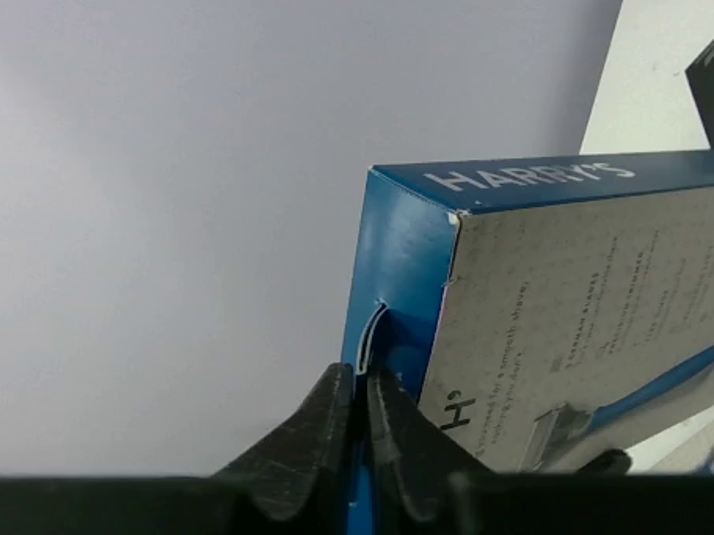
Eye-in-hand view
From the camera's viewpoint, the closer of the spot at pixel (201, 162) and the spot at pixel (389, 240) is the spot at pixel (389, 240).
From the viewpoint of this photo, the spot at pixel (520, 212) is 0.139 m away.
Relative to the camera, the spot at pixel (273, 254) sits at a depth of 0.731 m.
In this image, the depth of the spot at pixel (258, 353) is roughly 0.744 m.
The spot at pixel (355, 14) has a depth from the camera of 0.711 m.
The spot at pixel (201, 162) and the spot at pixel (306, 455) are 0.652 m apart.
